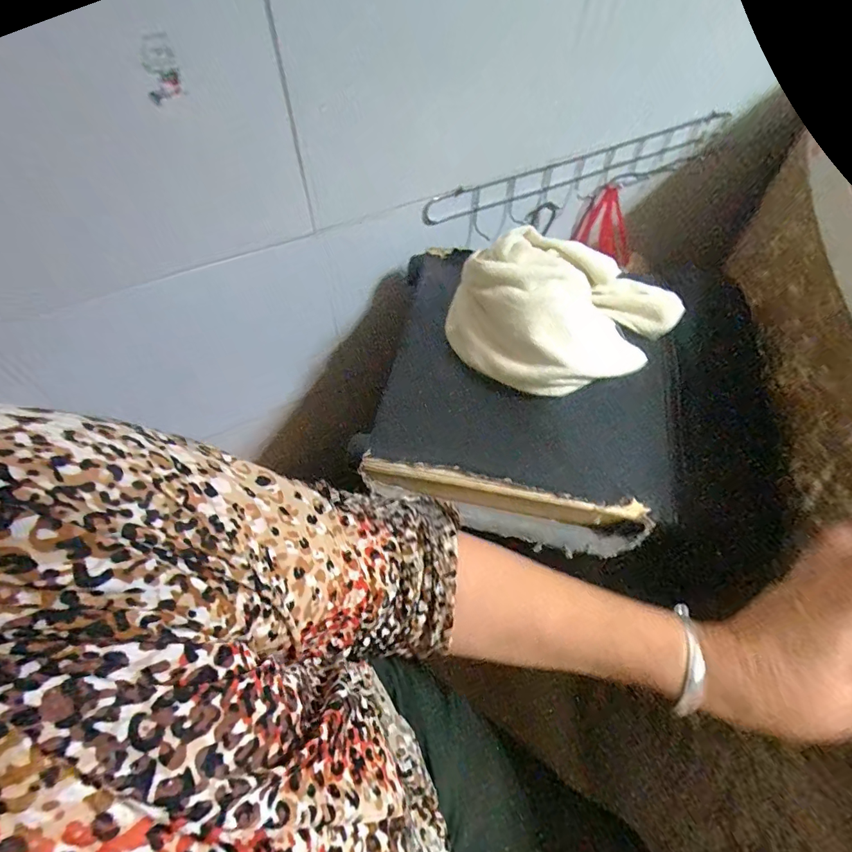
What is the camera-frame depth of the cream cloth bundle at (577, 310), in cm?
42.3
